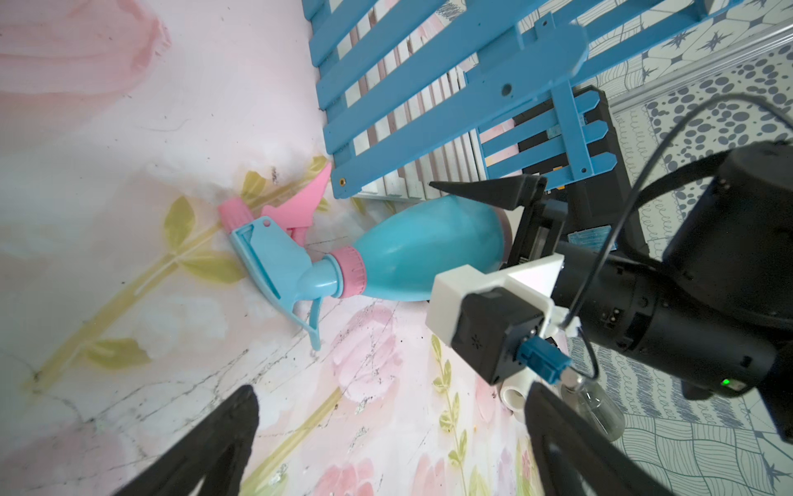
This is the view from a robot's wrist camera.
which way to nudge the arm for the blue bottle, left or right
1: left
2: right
2: right

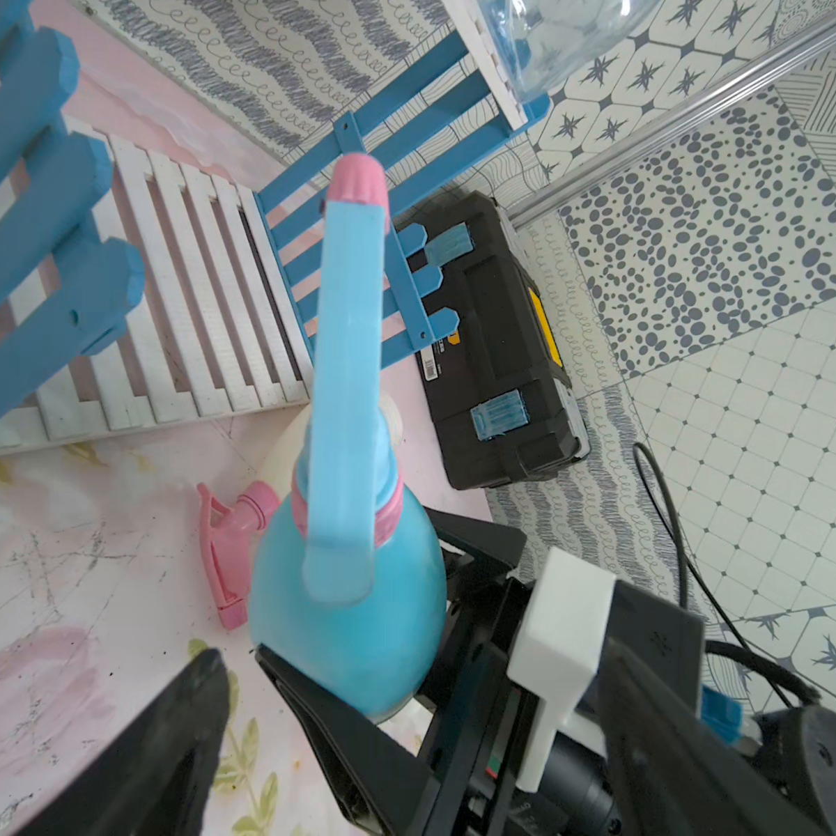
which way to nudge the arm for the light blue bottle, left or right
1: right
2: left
2: left

